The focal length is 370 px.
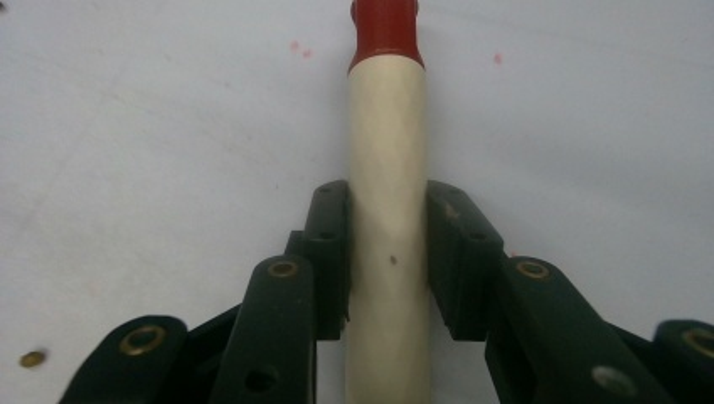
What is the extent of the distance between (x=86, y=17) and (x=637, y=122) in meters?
0.211

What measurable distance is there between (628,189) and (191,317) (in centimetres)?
14.4

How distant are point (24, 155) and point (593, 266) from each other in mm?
193

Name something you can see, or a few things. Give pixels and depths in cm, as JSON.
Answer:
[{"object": "brush handle", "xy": [386, 169], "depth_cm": 9.0}]

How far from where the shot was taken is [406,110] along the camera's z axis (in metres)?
0.093

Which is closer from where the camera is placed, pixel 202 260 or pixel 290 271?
pixel 290 271

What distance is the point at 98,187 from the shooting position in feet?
0.404

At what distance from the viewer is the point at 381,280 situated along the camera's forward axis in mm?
85

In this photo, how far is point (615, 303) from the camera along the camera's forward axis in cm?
10.8

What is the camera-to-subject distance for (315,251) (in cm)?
7.6

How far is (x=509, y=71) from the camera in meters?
0.133

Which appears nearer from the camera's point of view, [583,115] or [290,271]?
[290,271]

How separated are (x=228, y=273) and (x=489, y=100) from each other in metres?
0.106

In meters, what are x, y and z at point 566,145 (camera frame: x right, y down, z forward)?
(0.071, -0.019, 0.123)

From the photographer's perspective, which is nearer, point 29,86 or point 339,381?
point 339,381

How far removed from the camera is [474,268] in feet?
0.242

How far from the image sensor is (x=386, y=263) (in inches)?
3.37

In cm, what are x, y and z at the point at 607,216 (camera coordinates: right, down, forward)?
(8.0, 0.5, 11.6)
